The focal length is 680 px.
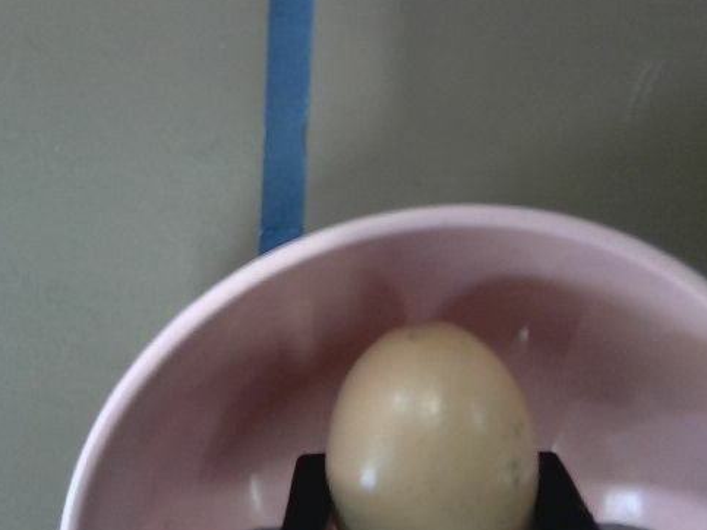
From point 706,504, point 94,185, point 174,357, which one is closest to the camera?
point 174,357

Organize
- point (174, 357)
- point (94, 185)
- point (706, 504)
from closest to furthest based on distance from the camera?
point (174, 357)
point (706, 504)
point (94, 185)

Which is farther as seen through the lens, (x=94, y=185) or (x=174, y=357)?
(x=94, y=185)

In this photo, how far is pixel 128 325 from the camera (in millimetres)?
163

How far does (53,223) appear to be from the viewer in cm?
15.8

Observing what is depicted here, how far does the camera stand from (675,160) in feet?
0.515

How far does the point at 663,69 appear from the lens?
153 mm

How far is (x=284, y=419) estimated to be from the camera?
6.02 inches

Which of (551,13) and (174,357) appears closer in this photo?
(174,357)

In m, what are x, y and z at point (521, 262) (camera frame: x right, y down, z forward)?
(0.030, 0.000, 0.119)

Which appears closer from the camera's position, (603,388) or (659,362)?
(659,362)

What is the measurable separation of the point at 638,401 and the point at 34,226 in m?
0.140

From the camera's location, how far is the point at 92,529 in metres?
0.118

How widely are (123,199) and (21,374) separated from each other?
50 millimetres

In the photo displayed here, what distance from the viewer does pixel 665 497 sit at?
0.145 meters

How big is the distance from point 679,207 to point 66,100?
14.4 cm

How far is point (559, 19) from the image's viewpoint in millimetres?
150

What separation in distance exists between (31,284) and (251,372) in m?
0.061

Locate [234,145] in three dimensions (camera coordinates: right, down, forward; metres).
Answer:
(-0.027, -0.027, 0.155)

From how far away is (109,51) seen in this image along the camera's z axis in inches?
5.94

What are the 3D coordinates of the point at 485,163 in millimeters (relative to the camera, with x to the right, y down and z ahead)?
(31, -24, 157)

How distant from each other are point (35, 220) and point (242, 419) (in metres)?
0.067

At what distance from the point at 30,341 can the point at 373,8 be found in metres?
0.112
